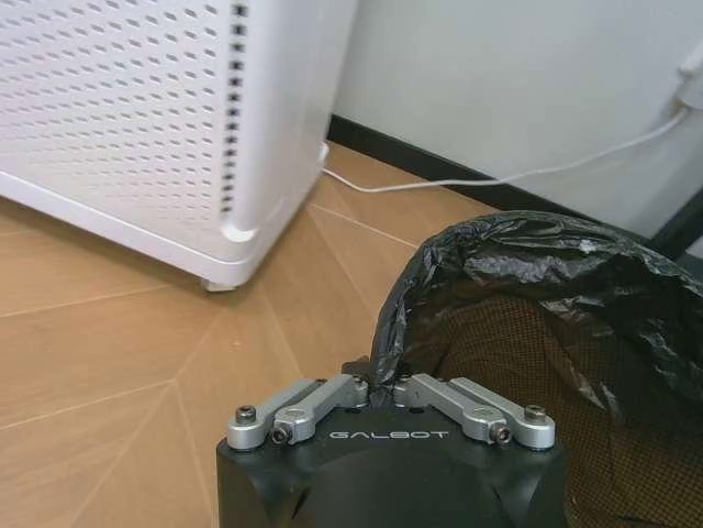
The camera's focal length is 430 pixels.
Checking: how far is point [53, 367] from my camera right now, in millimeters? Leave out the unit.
467

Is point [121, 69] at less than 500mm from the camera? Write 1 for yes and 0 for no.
1

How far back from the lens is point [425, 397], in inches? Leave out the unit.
6.9

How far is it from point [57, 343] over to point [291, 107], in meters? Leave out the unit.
0.372

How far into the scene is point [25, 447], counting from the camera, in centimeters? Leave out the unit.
41.0

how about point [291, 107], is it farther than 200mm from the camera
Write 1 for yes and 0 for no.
1

